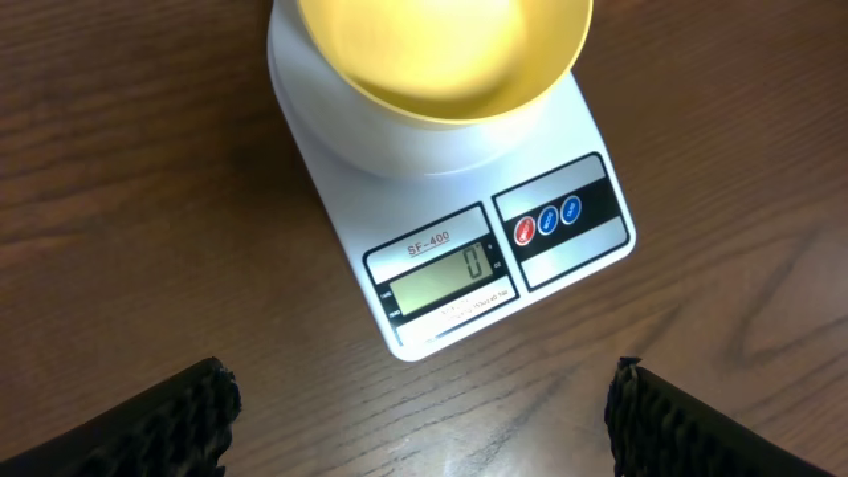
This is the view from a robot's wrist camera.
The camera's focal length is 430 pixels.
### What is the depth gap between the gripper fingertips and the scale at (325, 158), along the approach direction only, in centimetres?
13.8cm along the approach axis.

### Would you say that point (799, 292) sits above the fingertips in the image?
Yes.

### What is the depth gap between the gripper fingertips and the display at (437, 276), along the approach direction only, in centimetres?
11.9cm along the approach axis.

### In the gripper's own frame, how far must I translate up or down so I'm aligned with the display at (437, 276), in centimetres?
You'd move 4.2cm down.

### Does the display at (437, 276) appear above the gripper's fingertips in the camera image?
Yes.

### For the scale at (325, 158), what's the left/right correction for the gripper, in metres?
From here, 0.050m left.

